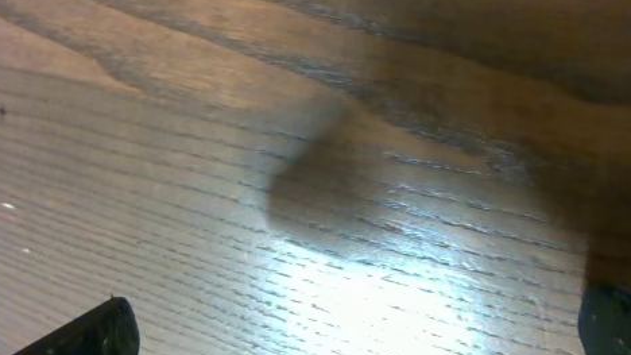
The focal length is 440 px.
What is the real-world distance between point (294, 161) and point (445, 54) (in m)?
0.048

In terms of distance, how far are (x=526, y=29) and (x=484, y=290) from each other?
0.206ft

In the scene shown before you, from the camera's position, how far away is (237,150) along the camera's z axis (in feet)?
0.413

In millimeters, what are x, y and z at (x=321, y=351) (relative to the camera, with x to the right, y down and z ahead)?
(2, 51, 129)

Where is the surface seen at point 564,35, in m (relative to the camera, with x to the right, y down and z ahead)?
(0.053, -0.030, 0.088)

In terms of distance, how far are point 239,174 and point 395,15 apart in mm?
61

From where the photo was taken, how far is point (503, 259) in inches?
4.06

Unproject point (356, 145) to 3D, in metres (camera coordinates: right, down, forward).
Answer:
(0.011, -0.008, 0.112)

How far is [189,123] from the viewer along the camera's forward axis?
5.14 inches

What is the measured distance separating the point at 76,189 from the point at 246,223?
0.216 feet

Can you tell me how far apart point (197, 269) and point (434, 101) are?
0.293 ft

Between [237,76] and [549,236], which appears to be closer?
[549,236]

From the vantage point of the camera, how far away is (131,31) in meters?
0.132

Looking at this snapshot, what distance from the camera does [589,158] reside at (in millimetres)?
91

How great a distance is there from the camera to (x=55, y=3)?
140 millimetres

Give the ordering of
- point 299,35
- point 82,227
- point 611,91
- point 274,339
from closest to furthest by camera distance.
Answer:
point 611,91 < point 299,35 < point 274,339 < point 82,227

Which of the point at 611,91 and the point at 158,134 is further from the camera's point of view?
the point at 158,134

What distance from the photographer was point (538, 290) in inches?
3.99

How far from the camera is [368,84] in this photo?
0.107 meters

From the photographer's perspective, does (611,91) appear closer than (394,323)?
Yes

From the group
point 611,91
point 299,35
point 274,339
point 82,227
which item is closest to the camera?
point 611,91

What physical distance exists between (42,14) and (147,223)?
0.244ft

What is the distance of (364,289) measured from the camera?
0.393 feet
